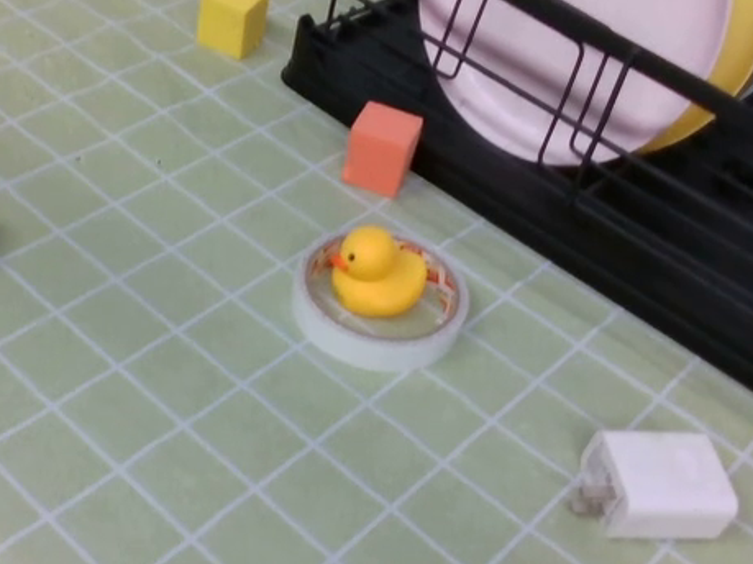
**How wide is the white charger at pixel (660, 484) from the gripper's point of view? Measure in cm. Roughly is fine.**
~5 centimetres

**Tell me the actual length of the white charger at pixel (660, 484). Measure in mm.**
~68 millimetres

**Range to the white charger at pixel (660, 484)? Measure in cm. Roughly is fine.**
~44 centimetres

